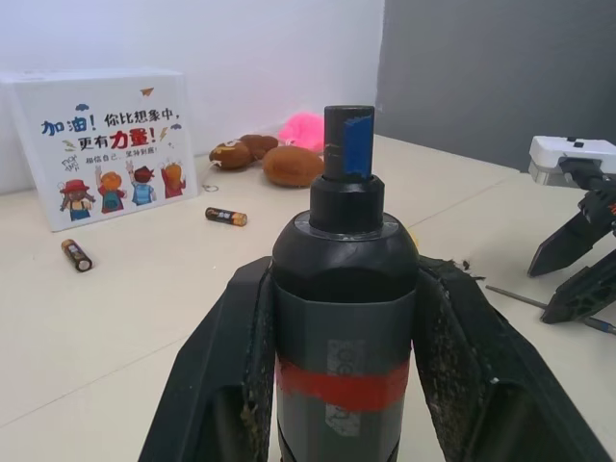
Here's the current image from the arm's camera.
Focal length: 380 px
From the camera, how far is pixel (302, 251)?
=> roughly 8.0 cm
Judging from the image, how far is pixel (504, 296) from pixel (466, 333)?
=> roughly 29.1 cm
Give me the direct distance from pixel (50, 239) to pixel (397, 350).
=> roughly 41.9 cm
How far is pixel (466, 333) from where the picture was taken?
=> roughly 6.5 cm
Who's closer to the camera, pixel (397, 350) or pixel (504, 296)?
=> pixel (397, 350)
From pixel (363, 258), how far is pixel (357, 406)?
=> roughly 3.4 cm
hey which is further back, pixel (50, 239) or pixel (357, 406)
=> pixel (50, 239)
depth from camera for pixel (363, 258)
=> roughly 7.6 cm
